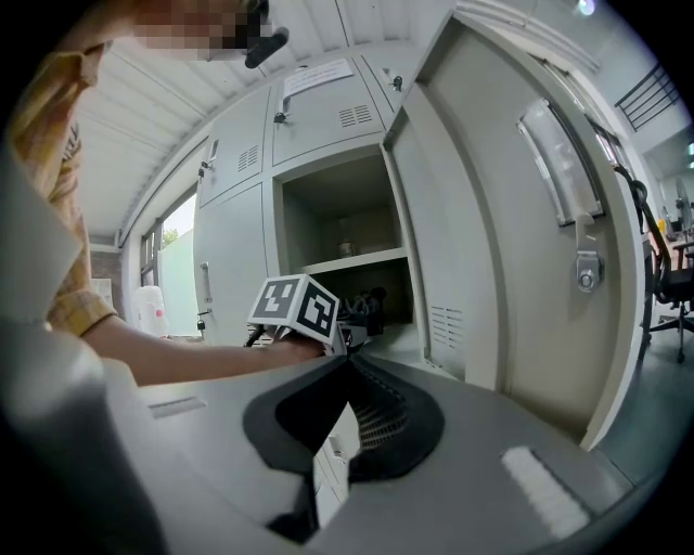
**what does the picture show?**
a wide-angle view of grey metal lockers with one door open, with a person's arm and a marker cube in front of them.

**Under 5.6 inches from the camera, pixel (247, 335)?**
No.

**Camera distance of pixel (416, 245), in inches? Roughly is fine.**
10 inches.

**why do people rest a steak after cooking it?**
to help it keep its juices

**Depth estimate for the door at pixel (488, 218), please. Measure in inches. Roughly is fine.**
5 inches.

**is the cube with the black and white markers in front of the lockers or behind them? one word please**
front

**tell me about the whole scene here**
this is a fisheye view from a gripper facing a bank of light grey metal lockers, one of which is open with a shelf inside. a person in a yellow plaid shirt reaches in from the left, near a white cube with black square markers. there's a bright window on the left and an office-like area with a chair on the right.

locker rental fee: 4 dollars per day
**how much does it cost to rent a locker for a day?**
it costs 4 dollars per day.

